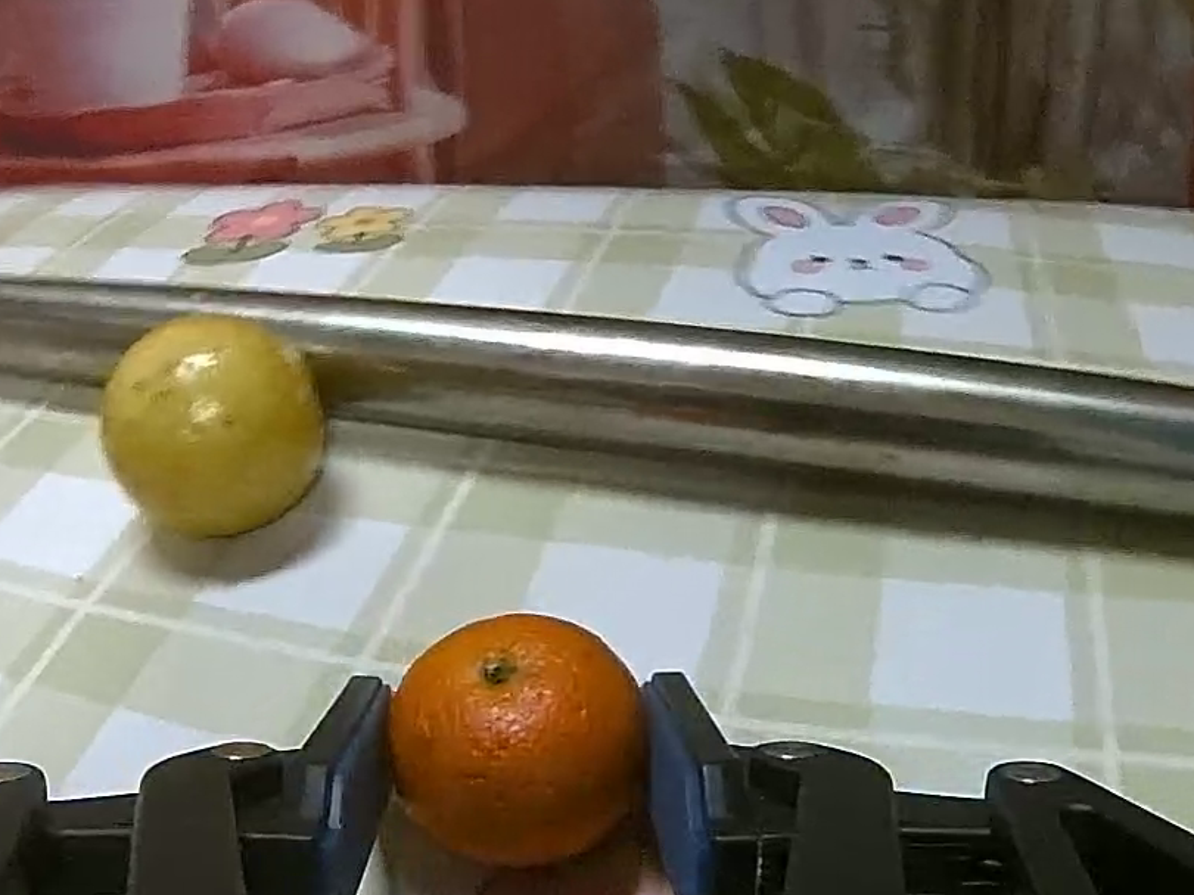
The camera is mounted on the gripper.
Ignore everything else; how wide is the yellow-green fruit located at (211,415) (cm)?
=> 4.8 centimetres, roughly.
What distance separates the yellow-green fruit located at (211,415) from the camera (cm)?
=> About 22.0 centimetres.
